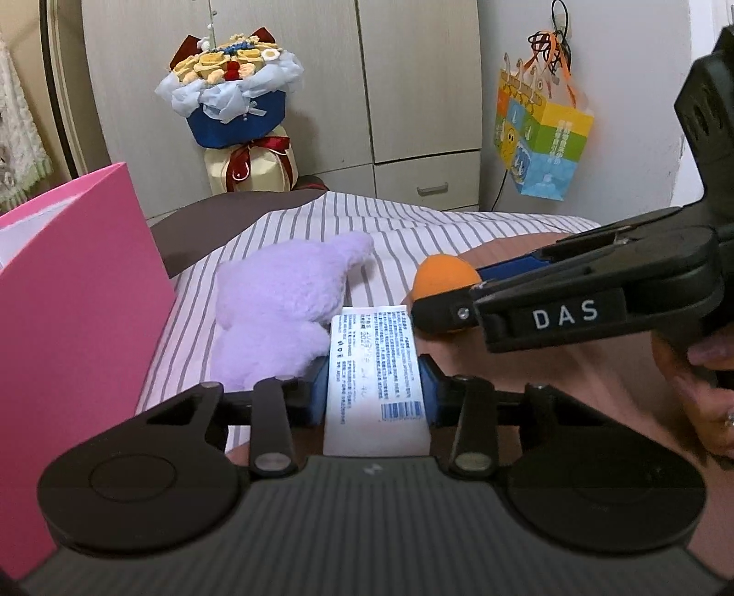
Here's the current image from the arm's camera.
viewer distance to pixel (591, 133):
49.5 cm
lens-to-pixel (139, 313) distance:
17.2 cm
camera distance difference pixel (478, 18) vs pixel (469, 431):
62.1 cm
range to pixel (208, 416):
7.3 cm
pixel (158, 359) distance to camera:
17.9 cm
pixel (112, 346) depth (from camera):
13.9 cm
